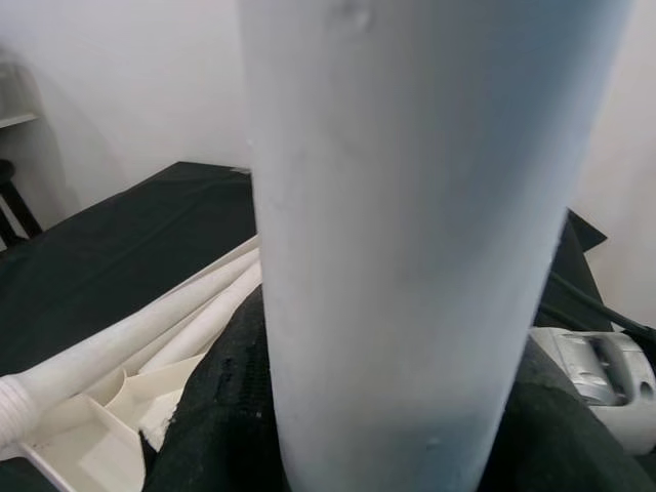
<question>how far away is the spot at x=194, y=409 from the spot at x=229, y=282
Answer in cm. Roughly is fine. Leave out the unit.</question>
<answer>46</answer>
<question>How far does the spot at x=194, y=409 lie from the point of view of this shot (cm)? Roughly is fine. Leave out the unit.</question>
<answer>6</answer>
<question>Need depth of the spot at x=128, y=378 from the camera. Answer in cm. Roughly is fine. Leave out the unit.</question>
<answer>39</answer>
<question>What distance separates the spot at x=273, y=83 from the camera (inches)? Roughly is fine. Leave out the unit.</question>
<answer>2</answer>
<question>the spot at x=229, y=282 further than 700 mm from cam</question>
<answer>nope</answer>
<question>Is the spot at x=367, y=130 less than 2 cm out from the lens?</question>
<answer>nope</answer>
